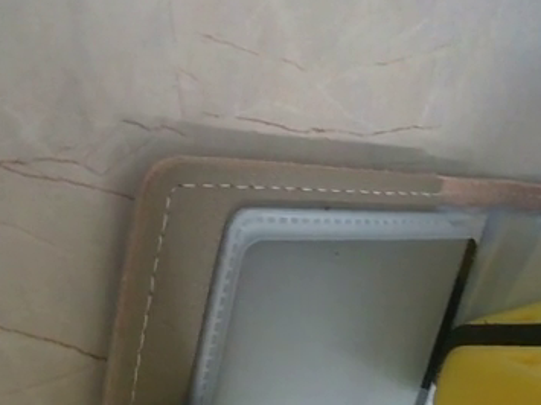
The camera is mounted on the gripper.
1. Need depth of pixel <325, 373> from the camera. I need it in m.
Roughly 0.108 meters
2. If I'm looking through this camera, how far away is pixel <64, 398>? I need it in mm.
Roughly 84 millimeters
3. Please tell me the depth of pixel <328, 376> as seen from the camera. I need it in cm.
Roughly 10.9 centimeters
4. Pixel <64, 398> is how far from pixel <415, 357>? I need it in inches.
Roughly 2.7 inches
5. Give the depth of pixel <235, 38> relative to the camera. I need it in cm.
Roughly 8.3 centimeters
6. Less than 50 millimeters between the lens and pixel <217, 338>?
No
